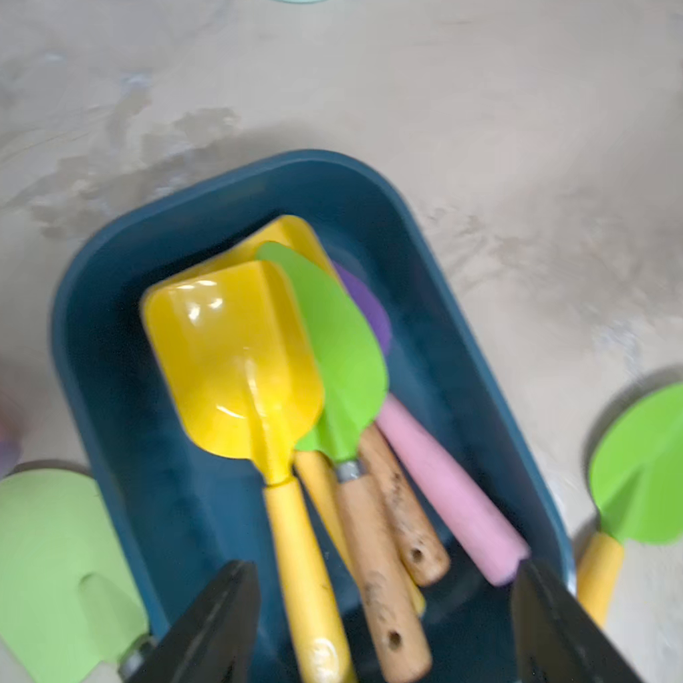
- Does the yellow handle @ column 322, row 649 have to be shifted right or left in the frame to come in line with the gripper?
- Right
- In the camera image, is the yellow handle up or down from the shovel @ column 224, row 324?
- Down
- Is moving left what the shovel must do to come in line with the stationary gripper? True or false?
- False
